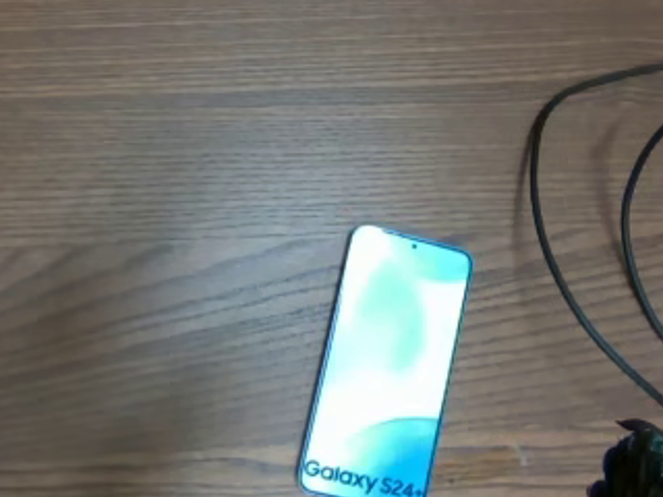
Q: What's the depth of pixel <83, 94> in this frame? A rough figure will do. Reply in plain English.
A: 15 inches.
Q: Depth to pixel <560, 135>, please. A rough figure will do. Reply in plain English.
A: Roughly 18 inches from the viewpoint.
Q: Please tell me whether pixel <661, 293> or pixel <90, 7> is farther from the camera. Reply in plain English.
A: It's pixel <661, 293>.
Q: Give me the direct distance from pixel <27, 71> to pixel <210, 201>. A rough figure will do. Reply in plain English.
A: Estimated: 5 inches.
